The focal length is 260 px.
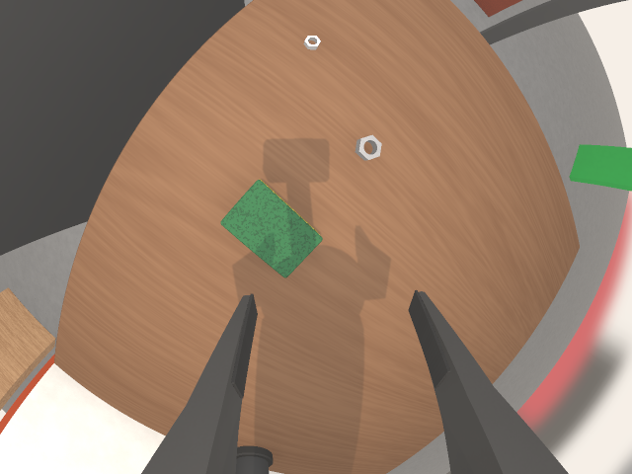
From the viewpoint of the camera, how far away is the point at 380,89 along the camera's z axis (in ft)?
0.878

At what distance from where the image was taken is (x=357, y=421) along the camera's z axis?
0.400 m

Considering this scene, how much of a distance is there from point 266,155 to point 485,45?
0.405m

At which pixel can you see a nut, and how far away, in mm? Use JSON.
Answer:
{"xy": [372, 143], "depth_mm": 277}

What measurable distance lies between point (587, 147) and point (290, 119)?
2.816m

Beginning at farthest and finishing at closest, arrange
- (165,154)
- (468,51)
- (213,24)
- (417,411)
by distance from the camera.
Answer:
(213,24), (417,411), (468,51), (165,154)

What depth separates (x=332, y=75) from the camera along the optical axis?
25.4 centimetres

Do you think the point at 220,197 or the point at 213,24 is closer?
the point at 220,197

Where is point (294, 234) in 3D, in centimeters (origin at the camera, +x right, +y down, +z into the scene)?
(-2.1, -0.2, 25.3)

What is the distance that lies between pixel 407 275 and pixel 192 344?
1.017ft

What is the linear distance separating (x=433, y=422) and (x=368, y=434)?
7.19 inches

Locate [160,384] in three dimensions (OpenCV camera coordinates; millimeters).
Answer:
(-246, 233, 306)

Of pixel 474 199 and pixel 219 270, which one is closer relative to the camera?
pixel 219 270

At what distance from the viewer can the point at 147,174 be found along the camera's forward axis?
24.1 centimetres

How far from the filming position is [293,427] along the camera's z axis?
0.373 metres

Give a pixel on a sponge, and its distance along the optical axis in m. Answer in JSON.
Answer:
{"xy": [272, 229], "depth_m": 0.248}

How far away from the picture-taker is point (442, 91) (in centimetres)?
28.1

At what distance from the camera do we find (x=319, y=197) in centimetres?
28.6

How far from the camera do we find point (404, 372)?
38.5 centimetres
